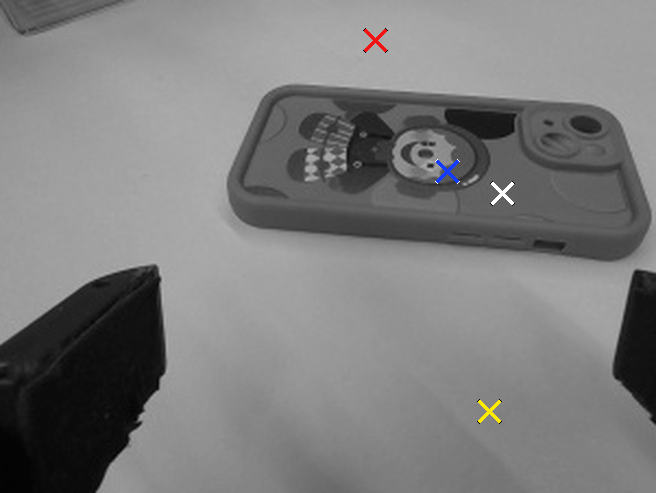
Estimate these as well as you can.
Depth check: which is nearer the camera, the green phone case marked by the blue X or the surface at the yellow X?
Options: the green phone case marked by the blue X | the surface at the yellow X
the surface at the yellow X
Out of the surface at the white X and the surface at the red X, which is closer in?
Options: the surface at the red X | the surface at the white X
the surface at the white X
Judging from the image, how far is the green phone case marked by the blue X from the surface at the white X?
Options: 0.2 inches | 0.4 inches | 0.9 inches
0.9 inches
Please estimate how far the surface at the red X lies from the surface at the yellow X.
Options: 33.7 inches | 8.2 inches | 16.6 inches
8.2 inches
